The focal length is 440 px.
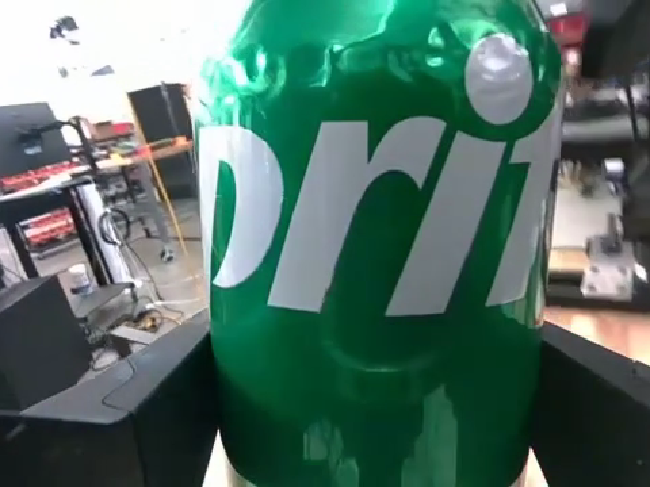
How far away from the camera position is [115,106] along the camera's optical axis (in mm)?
5123

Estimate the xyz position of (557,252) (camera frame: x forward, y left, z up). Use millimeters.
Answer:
(681, -363, -14)

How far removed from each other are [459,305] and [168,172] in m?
4.66

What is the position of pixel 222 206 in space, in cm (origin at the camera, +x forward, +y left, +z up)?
(6.8, 1.6, 0.6)

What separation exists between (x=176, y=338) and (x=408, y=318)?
0.05 m

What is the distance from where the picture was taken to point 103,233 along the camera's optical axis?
3.14m

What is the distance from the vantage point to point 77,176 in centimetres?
294.6

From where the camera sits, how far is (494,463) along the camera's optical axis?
0.07 meters

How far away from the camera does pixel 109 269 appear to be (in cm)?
326.5

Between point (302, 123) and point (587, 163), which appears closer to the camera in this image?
point (302, 123)

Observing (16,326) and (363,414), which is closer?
(363,414)

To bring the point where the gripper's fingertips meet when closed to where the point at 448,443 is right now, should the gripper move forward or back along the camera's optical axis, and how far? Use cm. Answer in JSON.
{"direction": "back", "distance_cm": 4.3}

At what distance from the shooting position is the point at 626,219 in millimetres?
466

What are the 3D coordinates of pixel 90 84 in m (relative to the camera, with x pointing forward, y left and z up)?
(4.954, 2.664, 1.803)

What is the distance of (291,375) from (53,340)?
8.369 ft

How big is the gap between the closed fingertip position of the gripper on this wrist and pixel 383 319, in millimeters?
49

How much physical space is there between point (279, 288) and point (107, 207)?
349.9 cm

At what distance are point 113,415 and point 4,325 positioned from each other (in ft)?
7.54

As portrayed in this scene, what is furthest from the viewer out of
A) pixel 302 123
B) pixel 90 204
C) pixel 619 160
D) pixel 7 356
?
pixel 90 204

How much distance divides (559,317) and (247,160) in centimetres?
55.8

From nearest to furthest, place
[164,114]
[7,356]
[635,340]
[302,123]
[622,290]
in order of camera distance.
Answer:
[302,123]
[635,340]
[622,290]
[7,356]
[164,114]

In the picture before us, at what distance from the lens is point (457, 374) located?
2.53 inches

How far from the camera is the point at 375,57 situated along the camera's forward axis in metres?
0.06

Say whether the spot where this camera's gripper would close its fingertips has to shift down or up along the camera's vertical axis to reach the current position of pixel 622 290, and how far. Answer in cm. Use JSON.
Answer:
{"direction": "down", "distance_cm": 3.5}

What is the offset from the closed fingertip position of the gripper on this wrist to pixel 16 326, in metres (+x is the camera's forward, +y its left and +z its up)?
(1.841, 1.394, -0.354)

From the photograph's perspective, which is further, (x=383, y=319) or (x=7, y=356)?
(x=7, y=356)

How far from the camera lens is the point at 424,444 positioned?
65 millimetres
